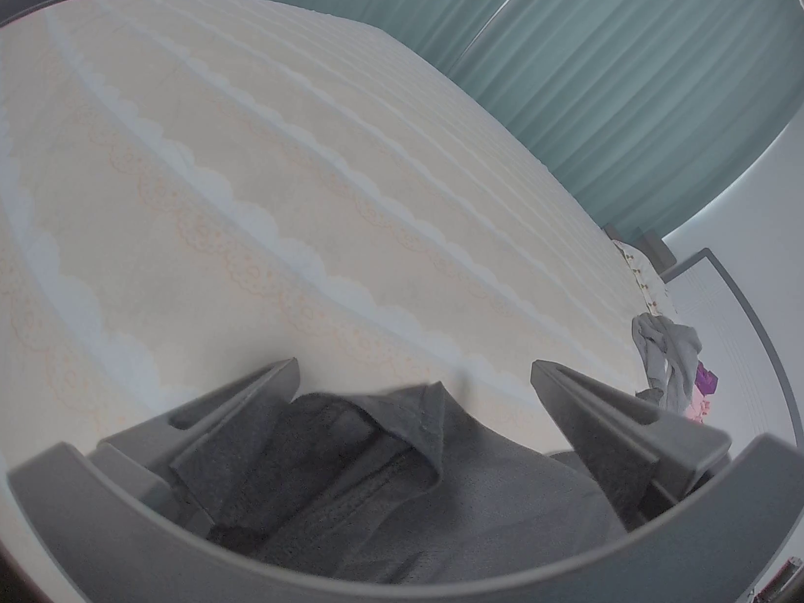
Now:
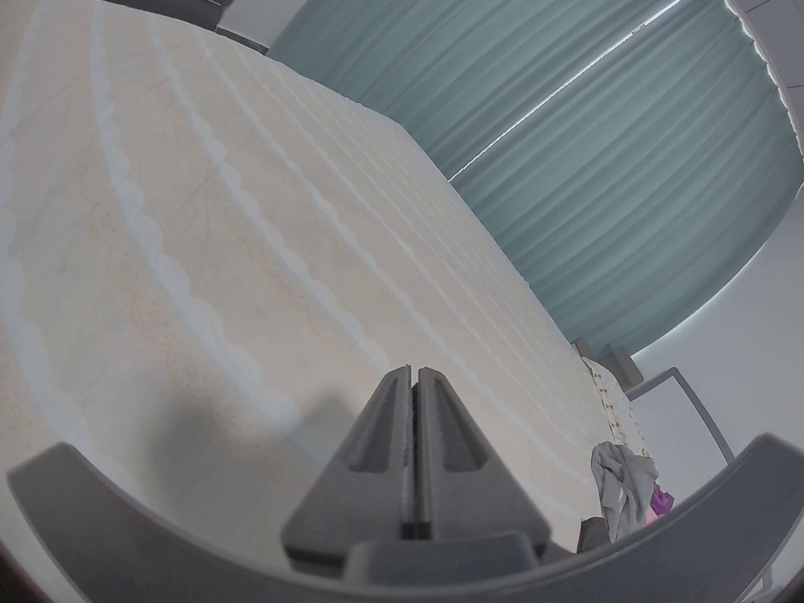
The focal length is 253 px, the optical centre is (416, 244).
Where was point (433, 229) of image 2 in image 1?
[428, 103]
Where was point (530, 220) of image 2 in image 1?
[540, 103]
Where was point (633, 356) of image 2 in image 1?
[664, 238]
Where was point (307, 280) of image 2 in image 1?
[282, 125]
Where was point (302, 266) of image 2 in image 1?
[276, 116]
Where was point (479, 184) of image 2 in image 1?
[479, 73]
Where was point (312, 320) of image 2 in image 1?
[290, 153]
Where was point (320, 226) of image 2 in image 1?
[293, 90]
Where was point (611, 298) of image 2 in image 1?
[637, 177]
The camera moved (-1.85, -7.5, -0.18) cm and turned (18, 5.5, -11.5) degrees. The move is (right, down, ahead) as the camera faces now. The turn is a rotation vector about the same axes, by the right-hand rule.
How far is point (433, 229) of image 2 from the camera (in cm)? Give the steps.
Match in image 1: (428, 103)
Lens distortion: too large to triangulate
Depth by eye: about 46.3 cm
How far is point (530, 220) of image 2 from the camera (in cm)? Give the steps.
Match in image 1: (540, 103)
Lens distortion: too large to triangulate
Depth by eye: about 131.8 cm
